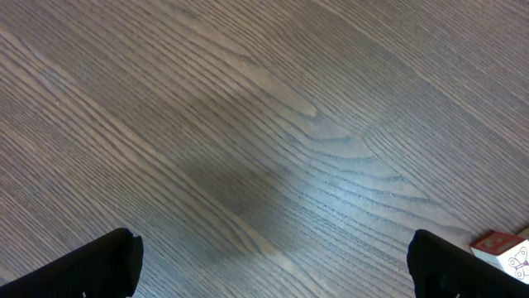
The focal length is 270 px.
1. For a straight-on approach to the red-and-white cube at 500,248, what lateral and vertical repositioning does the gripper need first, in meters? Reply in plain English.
Move 0.198 metres to the right and 0.101 metres down.
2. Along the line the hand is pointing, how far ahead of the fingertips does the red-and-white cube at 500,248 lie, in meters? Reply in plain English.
0.094 metres forward.
